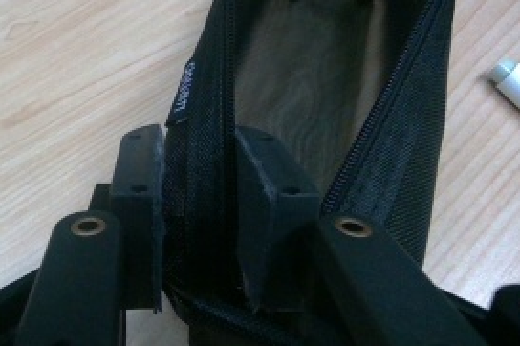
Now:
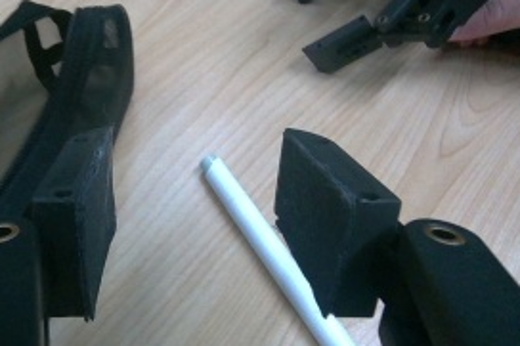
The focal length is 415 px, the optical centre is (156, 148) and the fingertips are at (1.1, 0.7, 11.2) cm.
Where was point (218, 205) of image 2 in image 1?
out of view
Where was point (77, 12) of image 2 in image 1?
out of view
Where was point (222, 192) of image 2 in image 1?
out of view
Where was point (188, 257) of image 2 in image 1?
[494, 166]
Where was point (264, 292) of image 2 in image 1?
out of view
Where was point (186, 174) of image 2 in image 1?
[467, 82]
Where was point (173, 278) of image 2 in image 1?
[482, 185]
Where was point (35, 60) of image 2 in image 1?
out of view
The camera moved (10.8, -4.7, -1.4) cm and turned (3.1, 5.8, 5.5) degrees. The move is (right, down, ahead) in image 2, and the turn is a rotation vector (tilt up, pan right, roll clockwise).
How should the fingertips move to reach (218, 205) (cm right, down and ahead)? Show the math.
Same point in image 1: out of view, so can't triangulate
Depth by eye ≈ 21.4 cm
Right of the camera = (x − centre x) × depth / focal length = (218 − 156) × 21.4 / 415 = 3.2 cm
Down from the camera = (y − centre y) × depth / focal length = (205 − 148) × 21.4 / 415 = 2.9 cm
From the fingertips = (right, down, depth) − fingertips = (3.2, 2.9, 21.4) − (1.1, 0.7, 11.2) = (2.1, 2.2, 10.2) cm
Between the fingers? no
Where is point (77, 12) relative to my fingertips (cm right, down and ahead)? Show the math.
Same point in image 1: out of view, so can't triangulate
Depth by eye ≈ 20.0 cm
Right of the camera = (x − centre x) × depth / focal length = (77 − 156) × 20.0 / 415 = -3.8 cm
Down from the camera = (y − centre y) × depth / focal length = (12 − 148) × 20.0 / 415 = -6.6 cm
From the fingertips = (right, down, depth) − fingertips = (-3.8, -6.6, 20.0) − (1.1, 0.7, 11.2) = (-4.9, -7.3, 8.8) cm
Between the fingers? no
